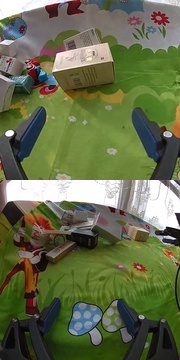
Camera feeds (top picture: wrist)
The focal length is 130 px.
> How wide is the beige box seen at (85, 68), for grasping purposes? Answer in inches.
The true width of the beige box seen at (85, 68) is 2.6 inches.
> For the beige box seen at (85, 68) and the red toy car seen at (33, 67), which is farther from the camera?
Of the beige box seen at (85, 68) and the red toy car seen at (33, 67), the camera is farther from the red toy car.
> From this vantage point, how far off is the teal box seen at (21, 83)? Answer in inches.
From the lens, the teal box seen at (21, 83) is about 9.1 inches away.
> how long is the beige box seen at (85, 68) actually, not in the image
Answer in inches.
The longest measurement of the beige box seen at (85, 68) is around 3.8 inches.
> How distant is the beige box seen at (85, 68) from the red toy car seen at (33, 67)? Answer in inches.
Taking depth into account, the red toy car seen at (33, 67) and the beige box seen at (85, 68) are 5.1 inches apart.
